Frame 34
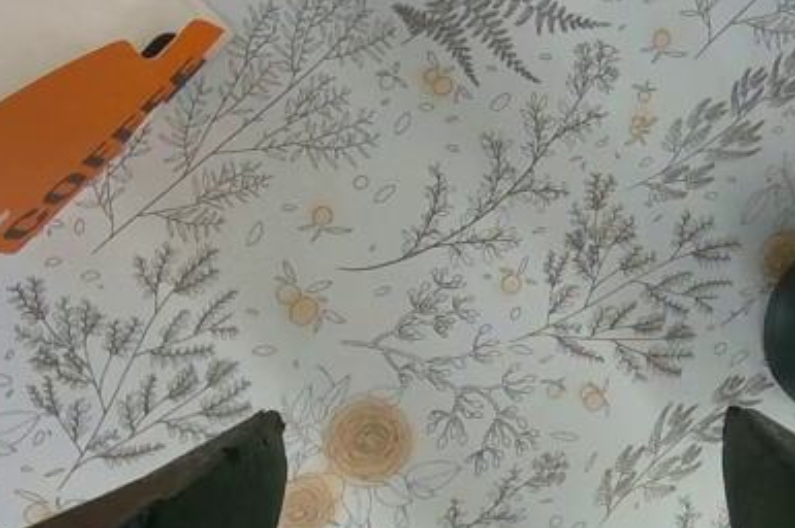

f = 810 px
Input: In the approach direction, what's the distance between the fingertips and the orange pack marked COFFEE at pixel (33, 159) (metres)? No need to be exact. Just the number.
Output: 0.13
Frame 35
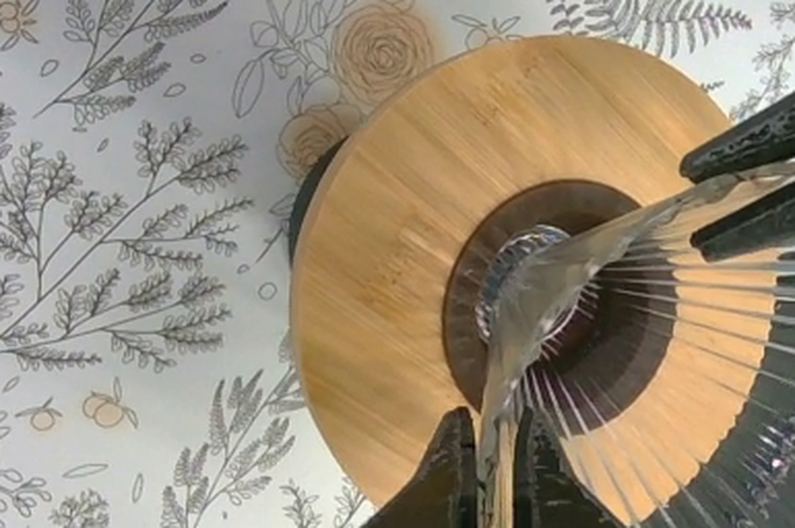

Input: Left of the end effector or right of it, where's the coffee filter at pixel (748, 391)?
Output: right
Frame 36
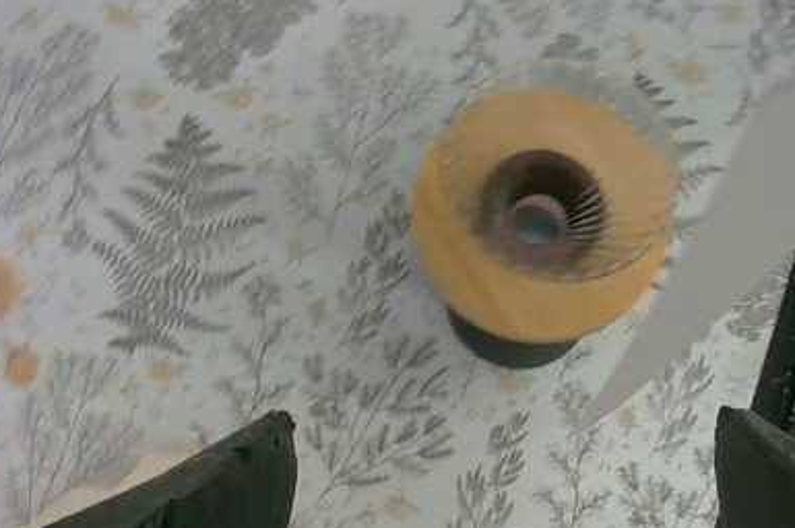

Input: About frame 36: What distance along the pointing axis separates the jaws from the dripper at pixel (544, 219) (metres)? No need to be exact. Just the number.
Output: 0.20
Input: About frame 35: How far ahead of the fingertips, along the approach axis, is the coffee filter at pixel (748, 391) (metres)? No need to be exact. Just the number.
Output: 0.03
